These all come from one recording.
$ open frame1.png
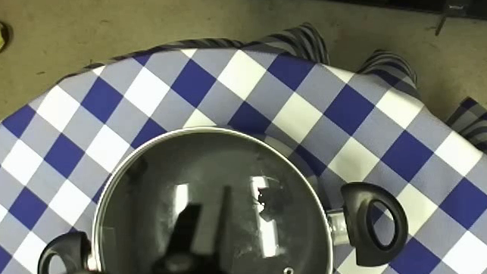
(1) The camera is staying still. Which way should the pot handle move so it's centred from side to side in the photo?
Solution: left
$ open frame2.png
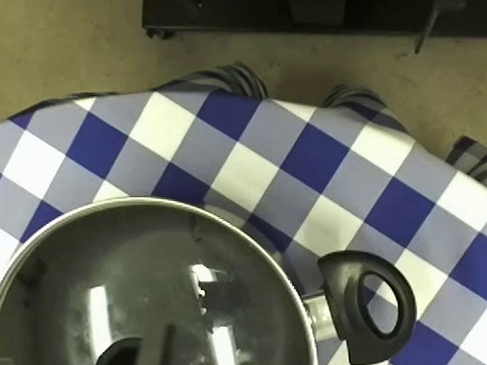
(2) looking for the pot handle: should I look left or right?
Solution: right
